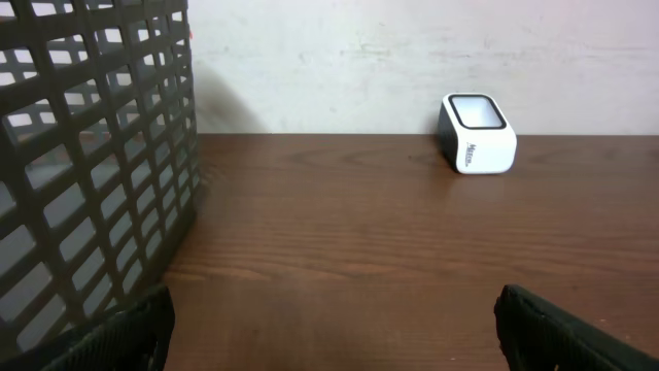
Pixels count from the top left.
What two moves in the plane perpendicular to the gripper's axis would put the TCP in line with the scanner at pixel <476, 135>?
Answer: 20.4 cm to the right, 7.2 cm down
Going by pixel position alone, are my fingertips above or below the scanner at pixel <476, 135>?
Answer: below
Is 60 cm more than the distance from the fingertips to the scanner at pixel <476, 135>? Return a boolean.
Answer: true
